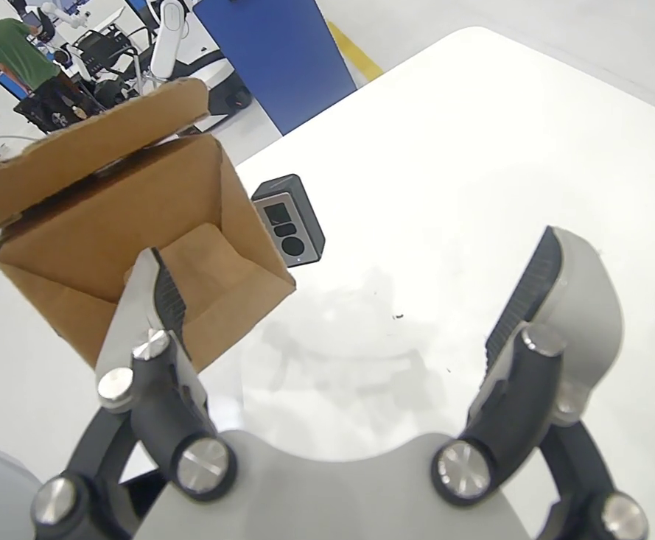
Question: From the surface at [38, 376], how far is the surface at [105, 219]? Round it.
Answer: 238cm

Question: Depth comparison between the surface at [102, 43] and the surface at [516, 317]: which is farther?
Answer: the surface at [102, 43]

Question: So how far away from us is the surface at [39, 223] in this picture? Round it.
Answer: 10cm

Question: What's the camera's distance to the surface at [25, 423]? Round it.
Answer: 174cm

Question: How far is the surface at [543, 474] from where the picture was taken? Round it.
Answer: 28cm

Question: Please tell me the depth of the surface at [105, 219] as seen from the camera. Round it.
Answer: 12cm

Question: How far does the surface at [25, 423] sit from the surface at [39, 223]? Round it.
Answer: 230cm

